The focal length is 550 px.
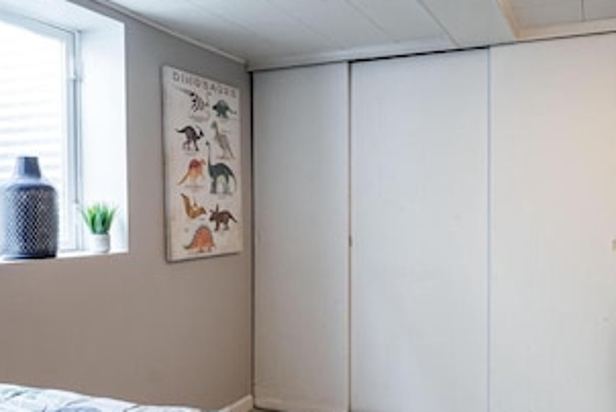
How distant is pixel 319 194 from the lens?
3.61m

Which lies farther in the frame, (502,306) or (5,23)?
(502,306)

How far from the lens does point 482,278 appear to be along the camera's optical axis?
316 centimetres

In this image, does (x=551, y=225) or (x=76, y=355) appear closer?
(x=76, y=355)

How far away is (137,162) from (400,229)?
1.56 meters

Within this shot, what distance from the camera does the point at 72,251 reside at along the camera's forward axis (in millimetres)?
2804

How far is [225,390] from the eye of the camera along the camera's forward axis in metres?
3.48

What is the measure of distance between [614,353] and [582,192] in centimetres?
87

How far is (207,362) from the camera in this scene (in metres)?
3.33

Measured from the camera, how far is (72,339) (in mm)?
2487

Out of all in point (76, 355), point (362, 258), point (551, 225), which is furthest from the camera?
point (362, 258)

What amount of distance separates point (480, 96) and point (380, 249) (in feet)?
3.59

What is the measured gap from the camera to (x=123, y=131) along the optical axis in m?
2.81

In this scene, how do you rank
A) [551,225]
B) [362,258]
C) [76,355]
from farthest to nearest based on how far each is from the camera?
[362,258] > [551,225] > [76,355]

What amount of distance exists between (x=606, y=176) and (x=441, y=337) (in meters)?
1.30

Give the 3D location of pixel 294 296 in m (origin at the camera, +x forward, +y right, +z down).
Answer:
(3.67, -0.07, 0.60)

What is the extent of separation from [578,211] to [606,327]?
2.08 ft

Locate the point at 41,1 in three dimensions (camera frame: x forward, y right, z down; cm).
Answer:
(251, -112, -87)

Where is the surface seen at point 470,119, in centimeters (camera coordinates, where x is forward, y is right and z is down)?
(320, 96, -50)

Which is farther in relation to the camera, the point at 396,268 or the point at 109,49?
the point at 396,268

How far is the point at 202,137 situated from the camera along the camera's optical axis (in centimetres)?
330

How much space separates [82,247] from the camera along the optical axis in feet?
9.31

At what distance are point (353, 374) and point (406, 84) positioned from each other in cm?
184
